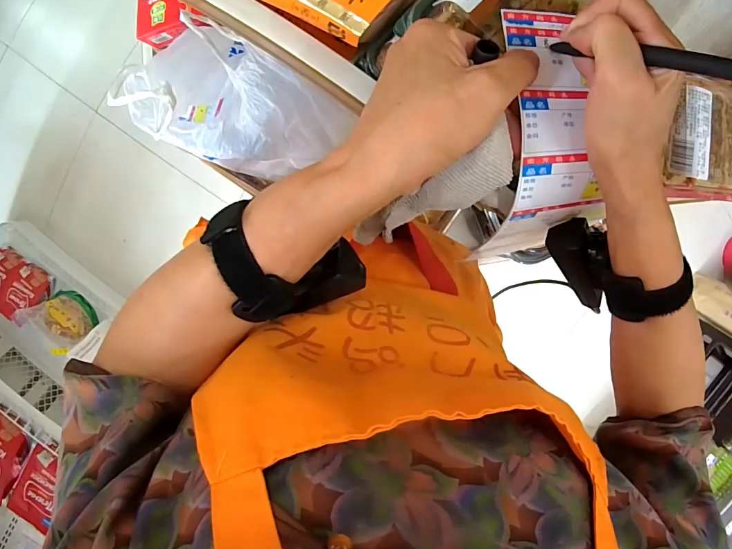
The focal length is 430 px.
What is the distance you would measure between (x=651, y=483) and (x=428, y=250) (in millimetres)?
270

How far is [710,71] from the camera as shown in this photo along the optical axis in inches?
4.85

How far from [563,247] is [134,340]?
285 mm

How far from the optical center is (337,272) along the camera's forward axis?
0.257 m

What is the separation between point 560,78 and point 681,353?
195mm

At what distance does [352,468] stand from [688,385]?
0.777 ft

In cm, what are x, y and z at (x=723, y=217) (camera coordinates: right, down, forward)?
(149.9, -28.3, 133.2)

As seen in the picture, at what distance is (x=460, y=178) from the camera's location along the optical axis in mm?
212

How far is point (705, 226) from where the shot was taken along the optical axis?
1.346 meters

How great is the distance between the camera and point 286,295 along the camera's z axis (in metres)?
0.230

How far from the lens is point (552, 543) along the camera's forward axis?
150mm

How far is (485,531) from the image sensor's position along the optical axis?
0.495ft

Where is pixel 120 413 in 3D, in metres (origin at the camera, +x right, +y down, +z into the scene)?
(-0.139, 0.071, 0.198)

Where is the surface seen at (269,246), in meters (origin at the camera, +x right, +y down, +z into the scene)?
(-0.047, -0.014, 0.203)

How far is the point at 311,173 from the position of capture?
0.634 feet

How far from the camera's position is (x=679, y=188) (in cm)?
28.1
